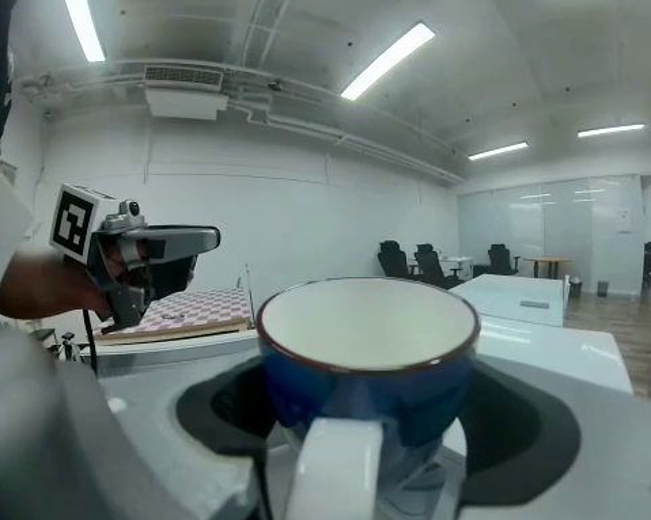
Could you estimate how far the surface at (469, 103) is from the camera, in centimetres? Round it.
282 cm.
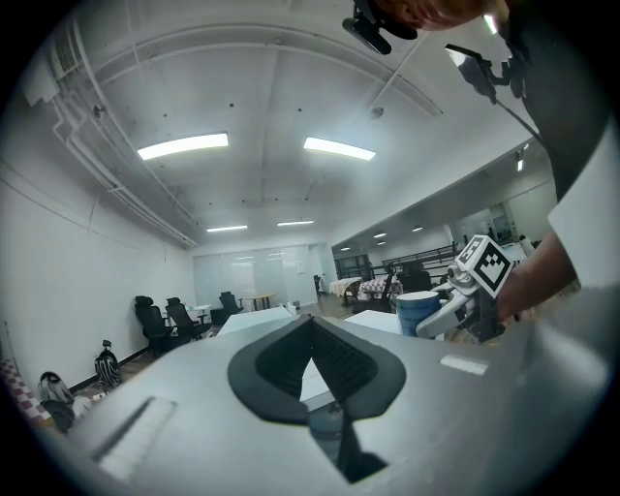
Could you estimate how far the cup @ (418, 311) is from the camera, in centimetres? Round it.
20 cm.
